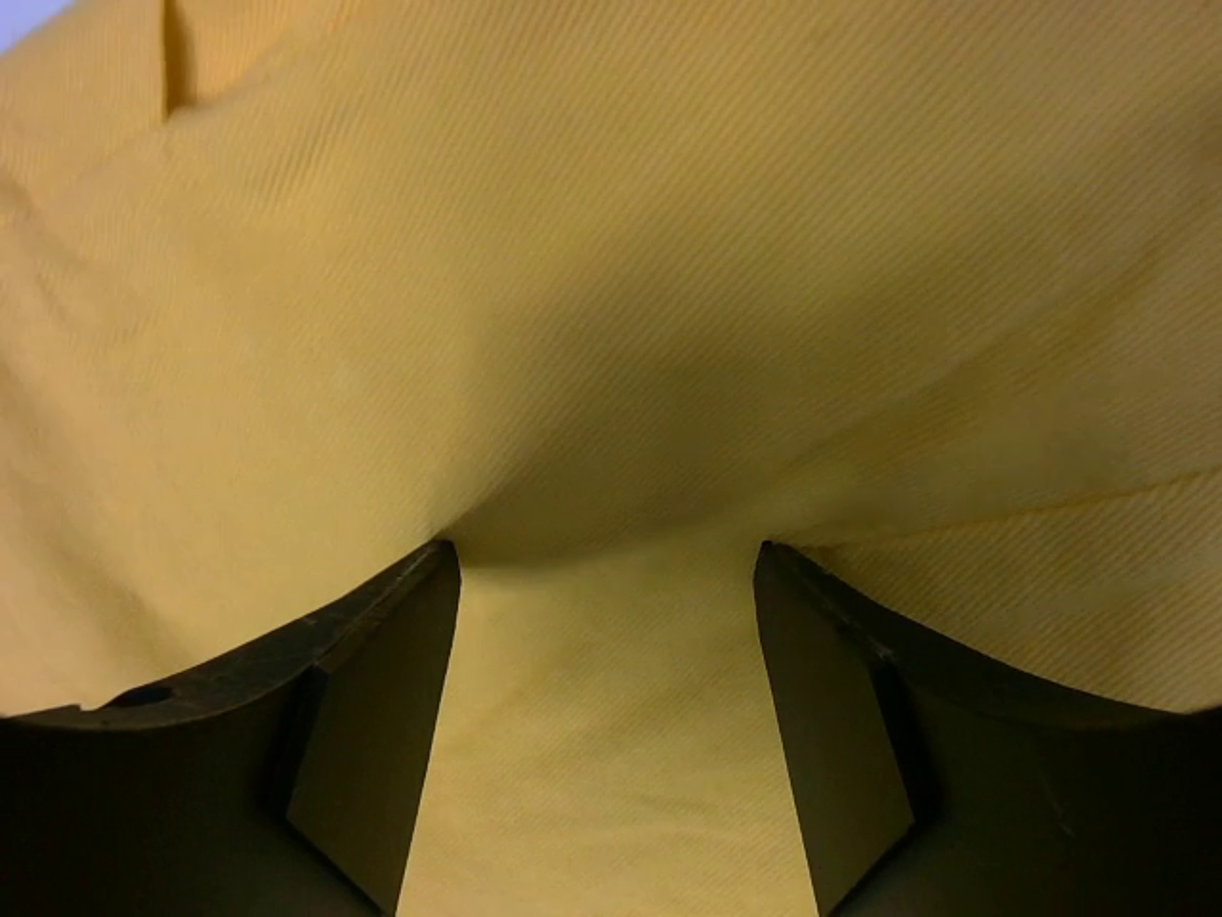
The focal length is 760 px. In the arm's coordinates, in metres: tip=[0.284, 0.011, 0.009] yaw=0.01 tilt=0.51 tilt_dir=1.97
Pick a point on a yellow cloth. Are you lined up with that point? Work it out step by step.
Yellow cloth: at (604, 295)
Going straight down, the gripper lands at: (604, 560)
Offset right in the picture: about 0.002 m
Offset up in the picture: about 0.054 m
Picture right, in the arm's axes = (cos(yaw), sin(yaw)) = (cos(0.01), sin(0.01)) = (1.000, 0.010)
Picture up, in the arm's axes = (-sin(yaw), cos(yaw)) = (-0.010, 1.000)
Move = offset right * picture right + offset up * picture up = 0.002 * (1.000, 0.010) + 0.054 * (-0.010, 1.000) = (0.001, 0.054) m
Target = tip + move = (0.284, 0.011) + (0.001, 0.054) = (0.285, 0.065) m
Distance to move = sqrt(0.001^2 + 0.054^2) = 0.054 m
Lined up (within 0.02 m)? 0.054 >= 0.02, so no
